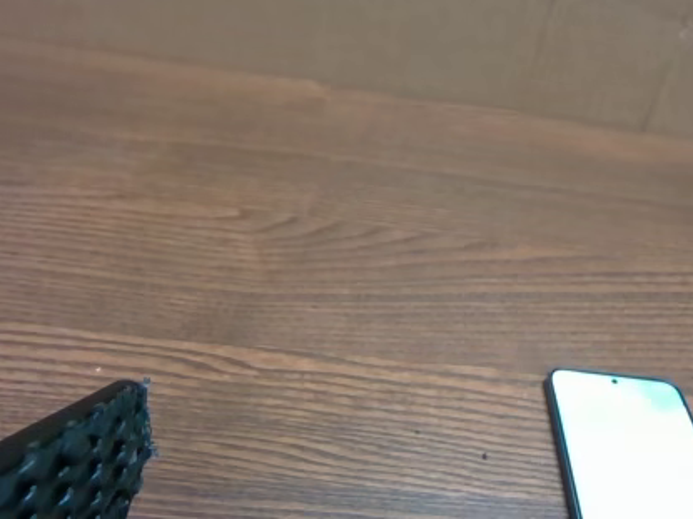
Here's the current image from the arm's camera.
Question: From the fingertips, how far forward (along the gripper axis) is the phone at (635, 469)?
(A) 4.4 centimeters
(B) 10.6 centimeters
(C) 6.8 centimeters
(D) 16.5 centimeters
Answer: B

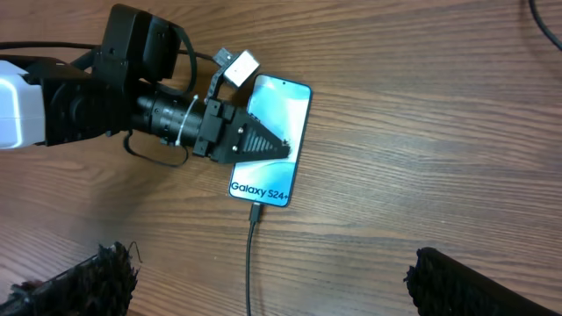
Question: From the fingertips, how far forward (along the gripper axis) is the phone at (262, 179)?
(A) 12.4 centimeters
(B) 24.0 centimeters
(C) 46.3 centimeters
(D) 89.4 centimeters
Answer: B

